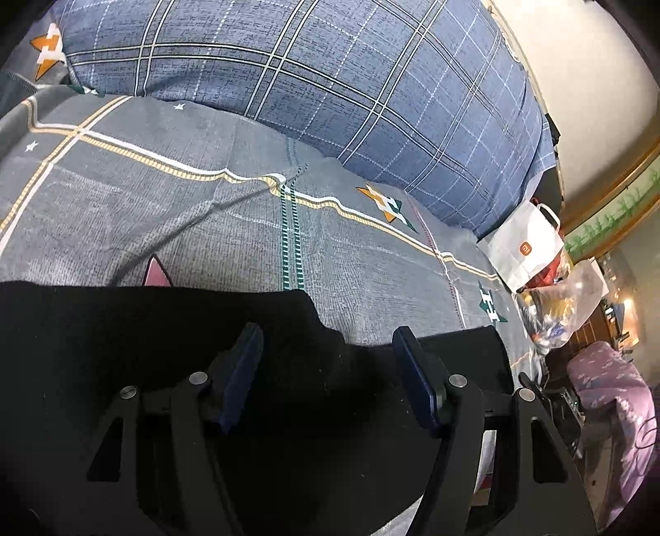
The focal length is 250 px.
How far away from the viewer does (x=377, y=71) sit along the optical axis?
0.828 ft

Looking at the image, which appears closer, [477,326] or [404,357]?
[404,357]

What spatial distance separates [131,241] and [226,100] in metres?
0.225

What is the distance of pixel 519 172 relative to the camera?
48.6cm

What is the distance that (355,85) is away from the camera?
0.260m

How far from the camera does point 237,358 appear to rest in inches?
3.36

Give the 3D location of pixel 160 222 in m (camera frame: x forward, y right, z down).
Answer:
(0.117, -0.093, -0.027)

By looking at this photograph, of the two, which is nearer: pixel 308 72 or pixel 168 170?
pixel 168 170

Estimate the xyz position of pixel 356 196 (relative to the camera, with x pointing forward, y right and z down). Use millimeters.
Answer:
(283, 34, -85)

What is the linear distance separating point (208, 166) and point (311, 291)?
0.123m

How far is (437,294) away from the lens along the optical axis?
27.1 centimetres

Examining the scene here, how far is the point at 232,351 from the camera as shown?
0.291 ft

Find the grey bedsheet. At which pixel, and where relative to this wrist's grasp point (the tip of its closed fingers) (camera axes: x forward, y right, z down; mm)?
[165, 206], offset (-3, -97, -73)

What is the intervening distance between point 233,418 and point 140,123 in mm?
242

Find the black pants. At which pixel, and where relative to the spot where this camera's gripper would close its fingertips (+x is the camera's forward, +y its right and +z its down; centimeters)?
[173, 330], offset (-3.8, -6.6, -0.9)

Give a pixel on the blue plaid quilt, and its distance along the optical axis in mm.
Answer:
[371, 83], 263 mm

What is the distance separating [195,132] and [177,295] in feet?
0.558

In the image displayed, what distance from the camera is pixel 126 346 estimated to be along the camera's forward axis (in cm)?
7.6

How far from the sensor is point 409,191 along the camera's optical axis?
0.435 meters

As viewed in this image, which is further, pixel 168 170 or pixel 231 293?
pixel 168 170
